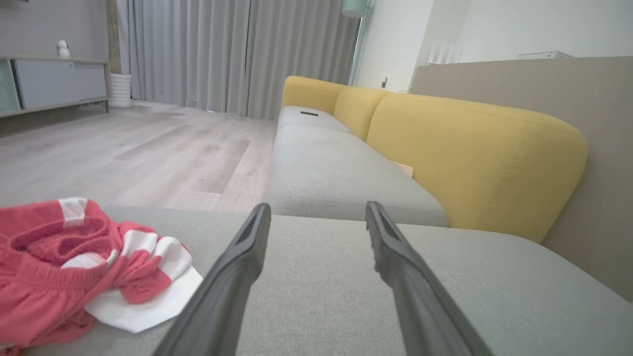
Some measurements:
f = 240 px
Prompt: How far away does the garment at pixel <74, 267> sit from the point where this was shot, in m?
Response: 0.208 metres

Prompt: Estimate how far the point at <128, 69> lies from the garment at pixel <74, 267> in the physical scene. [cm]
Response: 399.6 centimetres

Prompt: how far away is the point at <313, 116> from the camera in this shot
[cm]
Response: 201.3 centimetres

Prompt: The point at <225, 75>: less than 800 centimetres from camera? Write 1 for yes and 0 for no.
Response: 1

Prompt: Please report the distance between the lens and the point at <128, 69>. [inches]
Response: 121.0 inches

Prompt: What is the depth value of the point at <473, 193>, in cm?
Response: 75.0 centimetres

